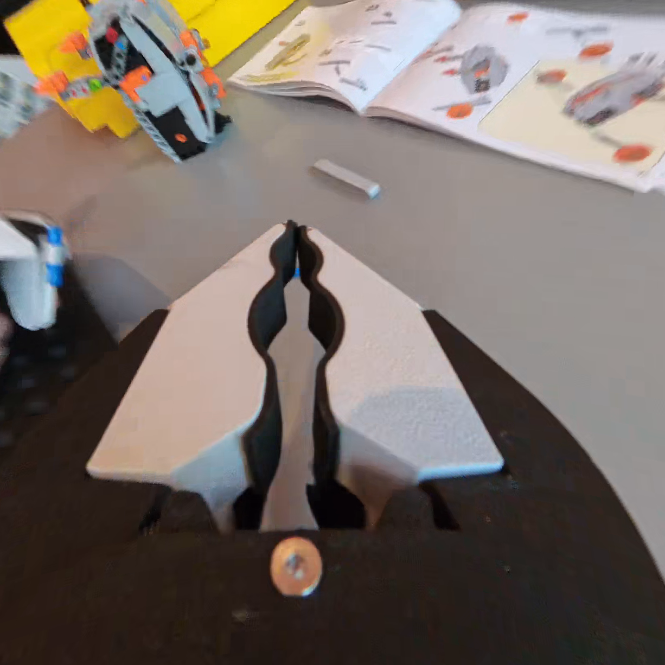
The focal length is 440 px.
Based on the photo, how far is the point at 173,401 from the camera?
2.99 inches

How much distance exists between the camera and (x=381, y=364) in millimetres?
85

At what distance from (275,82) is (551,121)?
215mm

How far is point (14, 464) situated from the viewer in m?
0.07

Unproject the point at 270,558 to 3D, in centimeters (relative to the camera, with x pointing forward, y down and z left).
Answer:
(5.6, 2.6, 0.8)

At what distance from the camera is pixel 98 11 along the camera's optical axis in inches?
10.14

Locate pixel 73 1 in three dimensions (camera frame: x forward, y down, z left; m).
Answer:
(0.441, -0.396, 0.310)

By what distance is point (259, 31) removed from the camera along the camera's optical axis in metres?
0.42

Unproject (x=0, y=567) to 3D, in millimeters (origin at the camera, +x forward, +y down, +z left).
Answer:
(57, 28, 41)

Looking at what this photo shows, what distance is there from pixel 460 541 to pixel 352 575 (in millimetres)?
14

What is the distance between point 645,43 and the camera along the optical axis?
0.775ft

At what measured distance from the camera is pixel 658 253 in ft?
0.61

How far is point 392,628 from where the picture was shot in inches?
2.04

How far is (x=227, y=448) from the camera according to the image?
70 millimetres

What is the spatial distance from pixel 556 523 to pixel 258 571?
0.04 meters

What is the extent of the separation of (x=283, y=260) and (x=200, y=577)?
0.08 m
